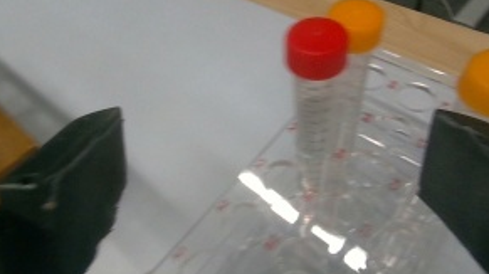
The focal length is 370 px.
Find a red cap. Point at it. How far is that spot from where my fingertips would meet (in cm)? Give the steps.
Where the fingertips would meet: at (265, 128), depth ≈ 11.2 cm
Red cap: at (316, 36), depth ≈ 11.8 cm
Forward = object depth - fingertip depth = 11.8 - 11.2 = 0.6 cm
Right of the fingertips ≈ 1.7 cm
Down from the fingertips ≈ -2.9 cm
Distance = √(forward² + right² + down²) = √(0.6² + 1.7² + (-2.9)²) = 3.4 cm
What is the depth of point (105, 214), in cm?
8.0
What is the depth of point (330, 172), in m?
0.151
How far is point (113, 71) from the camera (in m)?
0.314
